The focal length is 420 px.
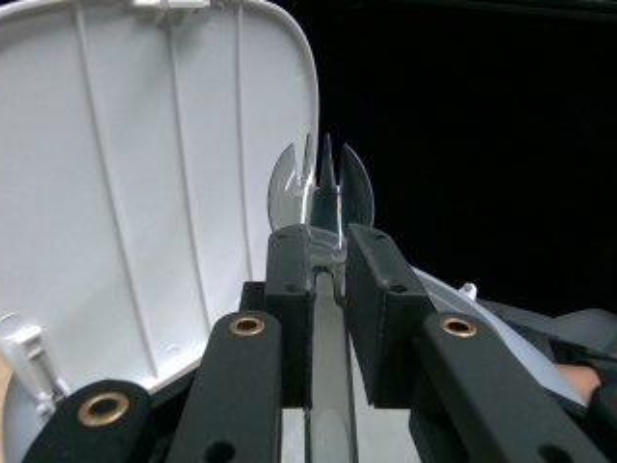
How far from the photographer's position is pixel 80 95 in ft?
0.405

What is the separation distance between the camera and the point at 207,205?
18.2 cm

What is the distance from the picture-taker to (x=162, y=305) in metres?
0.177

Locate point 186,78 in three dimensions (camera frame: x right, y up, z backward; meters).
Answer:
(-0.046, 0.057, -0.153)

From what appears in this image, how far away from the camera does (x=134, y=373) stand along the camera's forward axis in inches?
6.76

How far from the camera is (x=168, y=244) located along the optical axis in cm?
17.1

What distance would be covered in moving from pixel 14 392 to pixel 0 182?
76 mm

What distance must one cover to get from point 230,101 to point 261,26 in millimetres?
34

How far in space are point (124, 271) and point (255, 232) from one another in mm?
73

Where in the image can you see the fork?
(322, 190)

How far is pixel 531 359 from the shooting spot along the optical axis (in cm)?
17.9

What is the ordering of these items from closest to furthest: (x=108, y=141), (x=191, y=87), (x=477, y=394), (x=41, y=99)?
(x=477, y=394), (x=41, y=99), (x=108, y=141), (x=191, y=87)

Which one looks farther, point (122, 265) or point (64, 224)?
point (122, 265)

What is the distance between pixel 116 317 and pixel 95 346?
1.3 cm

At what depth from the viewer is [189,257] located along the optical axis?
18.3 cm

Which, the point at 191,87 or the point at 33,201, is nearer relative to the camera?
the point at 33,201

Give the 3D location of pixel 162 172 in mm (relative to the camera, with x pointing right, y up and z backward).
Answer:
(-56, 23, -158)

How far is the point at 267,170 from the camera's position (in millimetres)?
206
